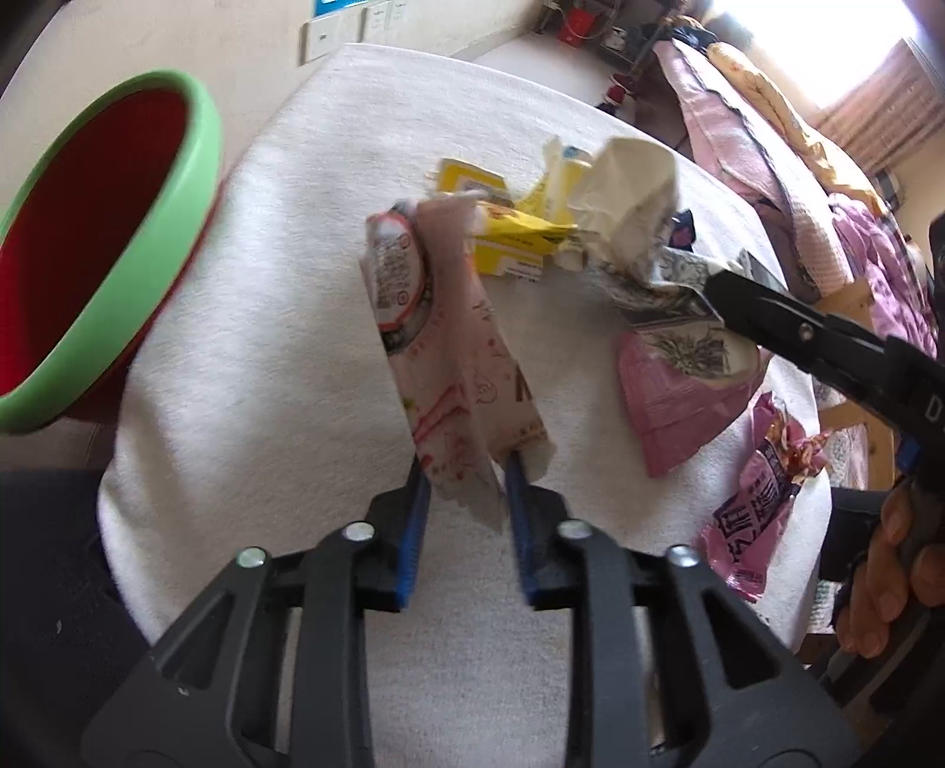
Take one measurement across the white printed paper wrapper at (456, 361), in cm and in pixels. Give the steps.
Real size ≈ 3.0 cm
Edges: (395, 381), (506, 346)
Size in the image = √((506 - 395)² + (381 - 346)²) = 116 px
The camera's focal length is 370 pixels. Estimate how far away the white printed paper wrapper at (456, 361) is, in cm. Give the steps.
Distance from the camera = focal length · real size / size in the image = 370 · 3.0 / 116 = 9.6 cm
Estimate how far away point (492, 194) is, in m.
0.154
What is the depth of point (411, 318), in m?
0.088
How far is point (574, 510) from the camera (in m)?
0.149
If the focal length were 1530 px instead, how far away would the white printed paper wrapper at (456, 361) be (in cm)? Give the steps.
Distance from the camera = focal length · real size / size in the image = 1530 · 3.0 / 116 = 39.6 cm
